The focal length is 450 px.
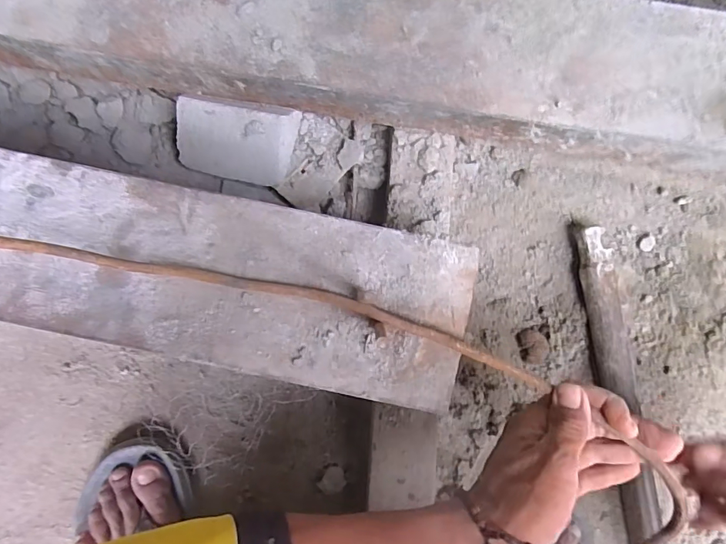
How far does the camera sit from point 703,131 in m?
0.394

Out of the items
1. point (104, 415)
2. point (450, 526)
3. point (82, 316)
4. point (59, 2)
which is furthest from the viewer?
point (104, 415)

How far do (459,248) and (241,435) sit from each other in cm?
29.5

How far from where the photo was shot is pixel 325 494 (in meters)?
0.441

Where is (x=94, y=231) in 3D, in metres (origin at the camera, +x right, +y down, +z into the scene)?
(-0.194, -0.029, 0.306)

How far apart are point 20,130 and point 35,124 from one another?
0.071 feet

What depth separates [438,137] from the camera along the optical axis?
1.414 ft

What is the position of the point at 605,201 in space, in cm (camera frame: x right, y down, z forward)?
(25.2, -7.4, 49.0)

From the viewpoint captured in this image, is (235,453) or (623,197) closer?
(235,453)

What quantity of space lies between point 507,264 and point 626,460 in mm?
211

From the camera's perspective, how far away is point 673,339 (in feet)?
1.594

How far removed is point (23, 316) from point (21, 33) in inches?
9.99

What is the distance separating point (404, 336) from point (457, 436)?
0.662 feet

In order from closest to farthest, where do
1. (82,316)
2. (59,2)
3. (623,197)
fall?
(82,316) < (59,2) < (623,197)

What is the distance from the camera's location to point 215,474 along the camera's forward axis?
43.8 cm

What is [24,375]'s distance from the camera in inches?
17.22

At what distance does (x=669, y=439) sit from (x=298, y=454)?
0.312m

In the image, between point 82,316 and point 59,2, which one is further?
point 59,2

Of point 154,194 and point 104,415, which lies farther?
point 104,415

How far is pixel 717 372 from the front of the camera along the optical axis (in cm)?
48.8

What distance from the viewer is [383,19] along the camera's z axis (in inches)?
15.13

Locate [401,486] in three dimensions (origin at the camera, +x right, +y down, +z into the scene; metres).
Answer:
(0.034, 0.198, 0.414)

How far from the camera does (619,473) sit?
32.2 centimetres
